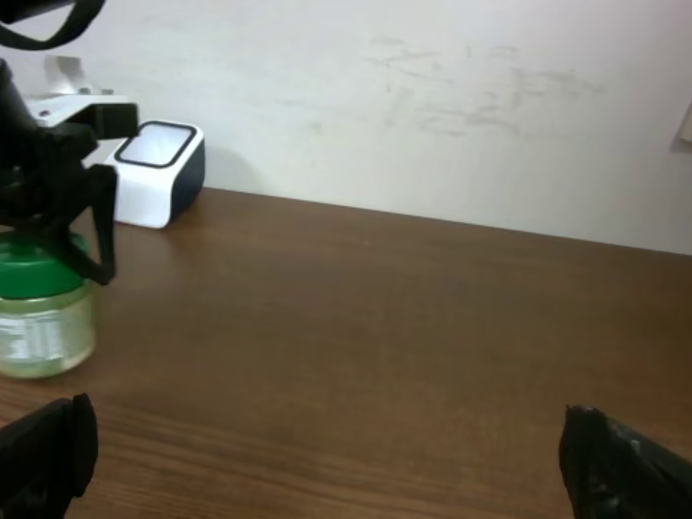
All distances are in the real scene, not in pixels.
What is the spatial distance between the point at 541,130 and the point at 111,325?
50.3cm

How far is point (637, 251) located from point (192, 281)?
0.55 meters

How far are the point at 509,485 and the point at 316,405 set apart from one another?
0.13 meters

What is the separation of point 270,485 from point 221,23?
0.49 m

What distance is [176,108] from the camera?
22.94 inches

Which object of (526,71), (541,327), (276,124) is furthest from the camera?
(276,124)

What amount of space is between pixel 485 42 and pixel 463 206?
19.5cm

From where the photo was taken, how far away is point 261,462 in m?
0.28

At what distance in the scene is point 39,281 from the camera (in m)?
0.26

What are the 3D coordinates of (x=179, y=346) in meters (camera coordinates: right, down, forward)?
(-0.129, 0.067, 0.353)

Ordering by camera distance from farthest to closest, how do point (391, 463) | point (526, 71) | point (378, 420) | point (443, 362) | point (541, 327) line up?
point (526, 71) → point (541, 327) → point (443, 362) → point (378, 420) → point (391, 463)

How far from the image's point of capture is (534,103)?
545 mm

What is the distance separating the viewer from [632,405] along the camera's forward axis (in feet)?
1.19

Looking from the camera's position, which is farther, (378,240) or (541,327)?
(378,240)

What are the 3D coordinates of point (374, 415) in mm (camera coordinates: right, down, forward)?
(19, 106, 320)

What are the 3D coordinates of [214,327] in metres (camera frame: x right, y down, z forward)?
(-0.109, 0.056, 0.379)

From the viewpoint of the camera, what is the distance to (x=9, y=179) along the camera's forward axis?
0.23 m

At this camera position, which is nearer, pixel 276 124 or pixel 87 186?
pixel 87 186

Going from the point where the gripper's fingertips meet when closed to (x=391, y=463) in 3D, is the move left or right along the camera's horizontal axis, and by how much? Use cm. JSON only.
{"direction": "right", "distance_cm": 3.4}

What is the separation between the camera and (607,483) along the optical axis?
82mm

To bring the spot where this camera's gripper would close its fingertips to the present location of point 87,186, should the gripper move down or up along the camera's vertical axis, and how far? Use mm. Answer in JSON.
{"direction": "up", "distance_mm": 76}

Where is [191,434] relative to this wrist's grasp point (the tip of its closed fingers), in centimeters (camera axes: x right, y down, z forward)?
(-9.1, 7.5, 19.1)

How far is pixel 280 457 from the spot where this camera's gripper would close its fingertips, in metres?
0.21

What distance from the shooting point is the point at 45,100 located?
0.969 feet

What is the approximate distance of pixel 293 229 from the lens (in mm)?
551

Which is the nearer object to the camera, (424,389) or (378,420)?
(378,420)

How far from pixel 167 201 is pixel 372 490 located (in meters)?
0.36
